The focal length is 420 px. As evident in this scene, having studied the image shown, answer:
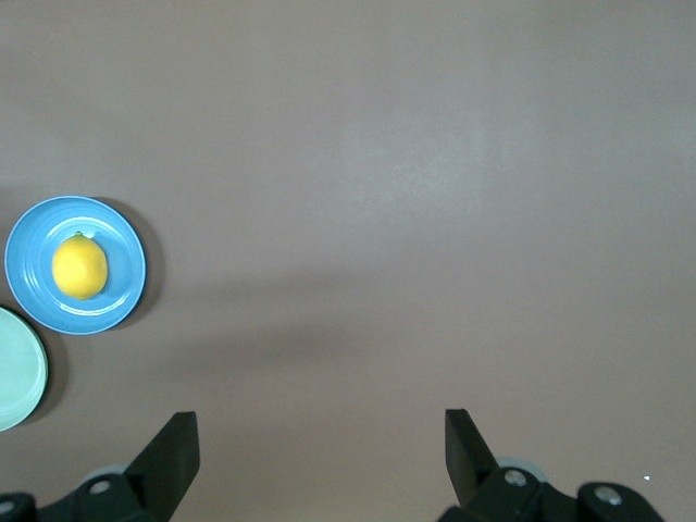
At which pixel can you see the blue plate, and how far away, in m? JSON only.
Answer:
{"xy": [123, 294], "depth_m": 0.605}

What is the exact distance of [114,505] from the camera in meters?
0.096

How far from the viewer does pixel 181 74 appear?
58.3 cm

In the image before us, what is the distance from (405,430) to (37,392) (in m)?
0.549

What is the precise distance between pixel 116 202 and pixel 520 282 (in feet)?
1.953

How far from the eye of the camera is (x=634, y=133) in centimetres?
58.9

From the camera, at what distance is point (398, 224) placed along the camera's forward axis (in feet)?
1.980

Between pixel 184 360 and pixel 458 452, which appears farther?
pixel 184 360

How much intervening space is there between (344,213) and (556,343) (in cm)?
36.7

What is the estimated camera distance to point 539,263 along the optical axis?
609mm

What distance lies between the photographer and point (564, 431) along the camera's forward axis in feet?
2.087

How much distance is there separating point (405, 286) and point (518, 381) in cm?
22.4

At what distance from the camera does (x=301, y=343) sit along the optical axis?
622mm

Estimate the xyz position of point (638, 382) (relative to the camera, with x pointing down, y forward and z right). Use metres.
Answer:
(0.180, 0.627, 0.434)

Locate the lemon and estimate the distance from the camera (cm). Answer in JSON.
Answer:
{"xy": [81, 268], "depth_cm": 55.1}

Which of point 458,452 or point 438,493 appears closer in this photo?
point 458,452

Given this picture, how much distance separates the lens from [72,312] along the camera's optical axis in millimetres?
605

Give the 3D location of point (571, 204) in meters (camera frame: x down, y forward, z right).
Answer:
(-0.083, 0.599, 0.316)
